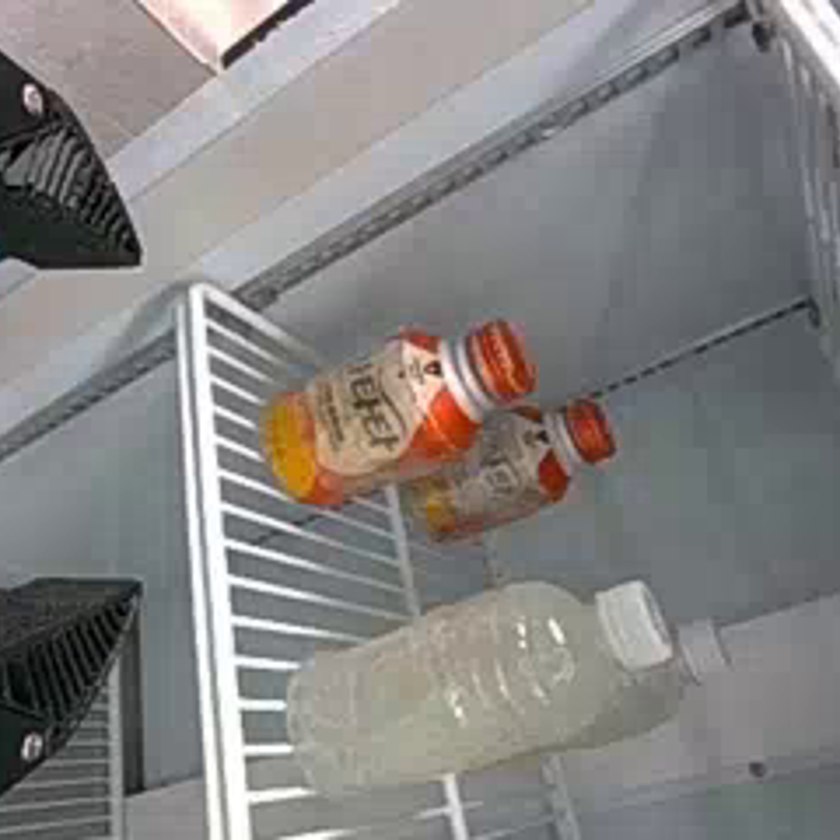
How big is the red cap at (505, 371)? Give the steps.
Physical span ≈ 3.7 cm
Endpoints: (487, 324), (516, 398)
Span in the image = √((516 - 487)² + (398 - 324)²) = 79 px
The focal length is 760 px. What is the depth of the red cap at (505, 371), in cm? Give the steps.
Distance from the camera = focal length · physical span / span in the image = 760 · 3.7 / 79 = 35.6 cm
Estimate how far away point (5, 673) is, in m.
0.130
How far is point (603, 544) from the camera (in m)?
0.588
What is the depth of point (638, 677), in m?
0.366
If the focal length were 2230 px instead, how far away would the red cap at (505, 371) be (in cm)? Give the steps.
Distance from the camera = focal length · physical span / span in the image = 2230 · 3.7 / 79 = 104.4 cm
